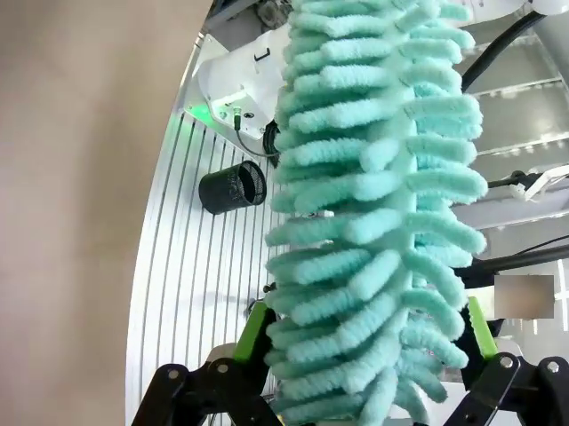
Operator: I'd like to know the distance between the spot at pixel [203, 19] and the spot at pixel [548, 326]. Use inches. Just the number.
Robot: 98.5
Operator: Is it more than 6 in from the camera to the spot at pixel [116, 24]? Yes or no?
Robot: Yes
Operator: Would the spot at pixel [40, 37] be farther from the viewpoint than the spot at pixel [548, 326]? Yes or no?
Robot: No
Operator: Give me the depth of the spot at pixel [546, 109]. Use inches. Just the number.
Robot: 86.4
Operator: Along the viewing direction, how far away is the spot at pixel [25, 294]? Use inches. Just the number.
Robot: 7.7
Operator: Please tell me the depth of the spot at pixel [14, 139] as seen from the camera. Use inches. Just the number.
Robot: 7.9
Operator: Could you estimate how far the spot at pixel [203, 19] is from the camera? Use inches. Just the number.
Robot: 17.1
Operator: Tell me the distance between the spot at pixel [546, 109] and the spot at pixel [14, 139]. Use inches. Just the number.
Robot: 137.9
